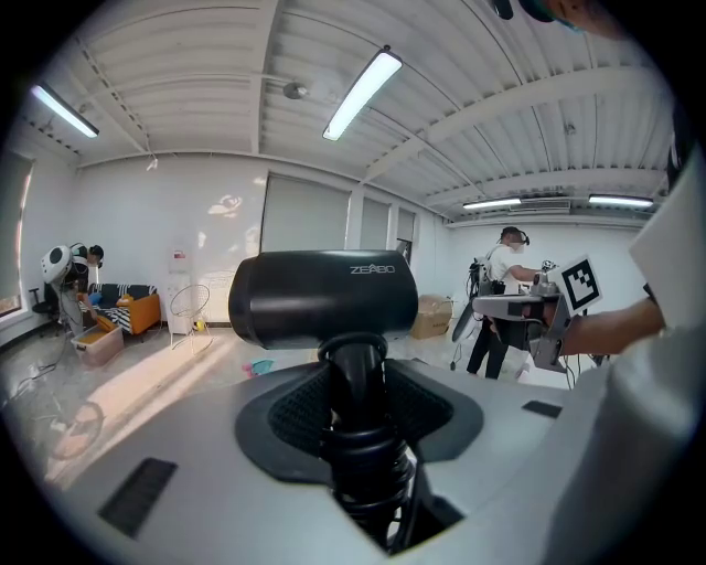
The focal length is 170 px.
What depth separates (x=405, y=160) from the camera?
225.9 centimetres

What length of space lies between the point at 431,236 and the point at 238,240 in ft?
14.03

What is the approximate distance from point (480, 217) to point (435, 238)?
1.33 metres

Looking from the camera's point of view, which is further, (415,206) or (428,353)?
(415,206)

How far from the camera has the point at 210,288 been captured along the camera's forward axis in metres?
1.99

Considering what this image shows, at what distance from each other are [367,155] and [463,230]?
3388 mm

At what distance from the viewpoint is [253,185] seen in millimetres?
2122

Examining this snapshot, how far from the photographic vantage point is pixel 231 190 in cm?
196.6

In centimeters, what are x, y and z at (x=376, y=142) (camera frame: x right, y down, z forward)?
(32.7, -194.2, 192.0)

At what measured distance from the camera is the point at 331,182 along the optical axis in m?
2.73

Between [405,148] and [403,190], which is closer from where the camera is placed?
[405,148]

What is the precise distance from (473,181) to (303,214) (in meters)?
3.15

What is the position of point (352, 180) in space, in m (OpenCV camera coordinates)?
(-0.017, -1.941, 2.906)

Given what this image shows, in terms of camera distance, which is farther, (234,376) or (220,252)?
(220,252)

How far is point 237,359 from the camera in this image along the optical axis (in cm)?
152.6

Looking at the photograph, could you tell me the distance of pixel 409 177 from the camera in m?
2.74

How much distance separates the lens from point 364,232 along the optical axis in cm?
325.9

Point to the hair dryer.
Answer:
(323, 297)
